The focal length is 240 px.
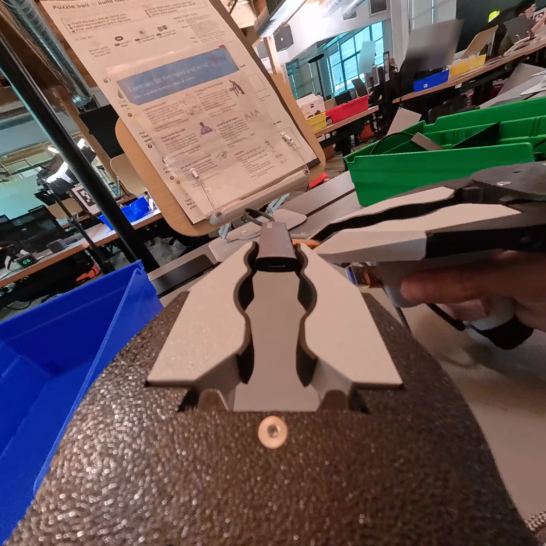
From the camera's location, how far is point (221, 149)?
16.70 inches

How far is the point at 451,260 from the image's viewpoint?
0.429 ft

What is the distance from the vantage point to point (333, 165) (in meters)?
4.217

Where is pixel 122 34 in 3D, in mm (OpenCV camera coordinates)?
(-263, -418, 409)

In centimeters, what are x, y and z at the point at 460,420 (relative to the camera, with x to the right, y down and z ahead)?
(4.4, 3.5, 5.6)

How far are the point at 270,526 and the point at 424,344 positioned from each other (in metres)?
0.211

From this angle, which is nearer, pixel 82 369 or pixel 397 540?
pixel 397 540

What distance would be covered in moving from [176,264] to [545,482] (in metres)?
0.604

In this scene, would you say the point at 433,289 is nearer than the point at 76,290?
Yes

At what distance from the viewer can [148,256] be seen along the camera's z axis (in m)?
0.789

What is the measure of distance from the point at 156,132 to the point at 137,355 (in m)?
0.446

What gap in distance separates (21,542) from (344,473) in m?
0.056

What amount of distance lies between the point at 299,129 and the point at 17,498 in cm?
62.5

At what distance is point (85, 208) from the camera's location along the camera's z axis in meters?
2.119

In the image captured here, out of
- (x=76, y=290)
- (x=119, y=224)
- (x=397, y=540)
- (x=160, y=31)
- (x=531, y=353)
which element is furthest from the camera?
(x=119, y=224)

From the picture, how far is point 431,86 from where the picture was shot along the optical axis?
269.0cm

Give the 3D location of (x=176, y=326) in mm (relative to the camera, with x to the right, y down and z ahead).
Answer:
(-33, 18, 80)

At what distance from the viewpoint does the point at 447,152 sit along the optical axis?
283mm

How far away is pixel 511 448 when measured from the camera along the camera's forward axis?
0.444ft

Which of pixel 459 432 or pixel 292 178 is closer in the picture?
pixel 459 432

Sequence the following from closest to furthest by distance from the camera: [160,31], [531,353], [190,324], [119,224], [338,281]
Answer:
[190,324] < [338,281] < [531,353] < [160,31] < [119,224]

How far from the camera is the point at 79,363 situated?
0.356 metres

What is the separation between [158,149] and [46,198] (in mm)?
3500
